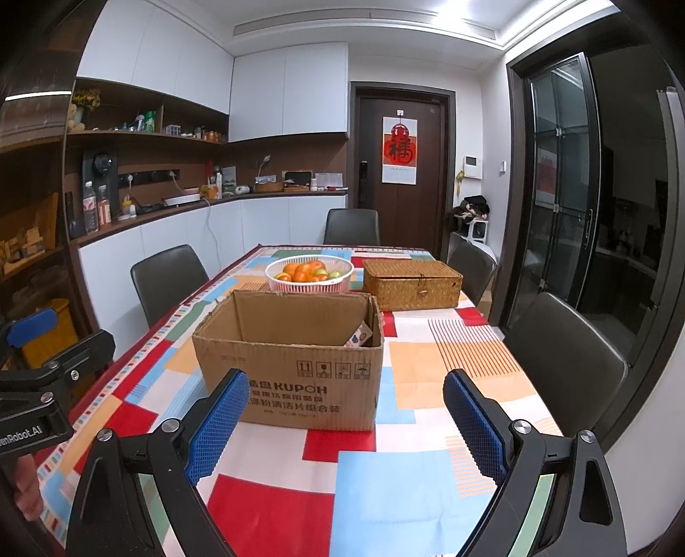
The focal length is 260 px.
Q: Is the woven lidded basket at (413, 284) further away from the camera than the point at (534, 391)? Yes or no?
A: Yes
Q: Tell me if the snack packet at (358, 336) is nearer to the camera than 30 cm. Yes or no?
A: No
Q: Please tell me the depth of the open cardboard box at (296, 377) as seen from the camera.
A: Maybe 28.8 cm.
Q: Find the distance between the patchwork tablecloth at (411, 429) and the camera.
A: 33.8 cm.
